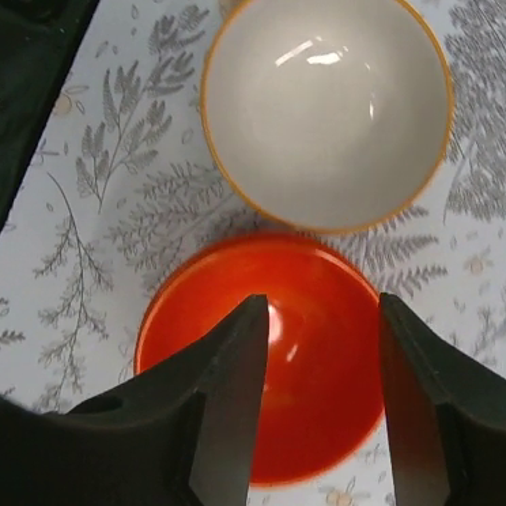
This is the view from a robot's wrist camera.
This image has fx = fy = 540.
Along where the gripper points, the separation between its tips and the patterned bowl seen at [328, 95] is 0.158 meters.
